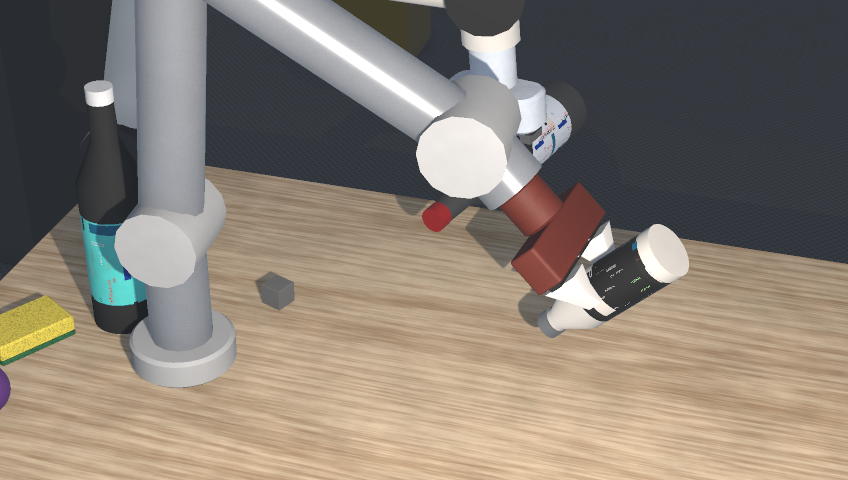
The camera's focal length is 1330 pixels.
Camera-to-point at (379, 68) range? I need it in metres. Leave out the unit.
1.27
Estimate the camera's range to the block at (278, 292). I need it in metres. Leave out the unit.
1.59
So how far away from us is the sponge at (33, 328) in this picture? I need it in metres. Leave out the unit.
1.52
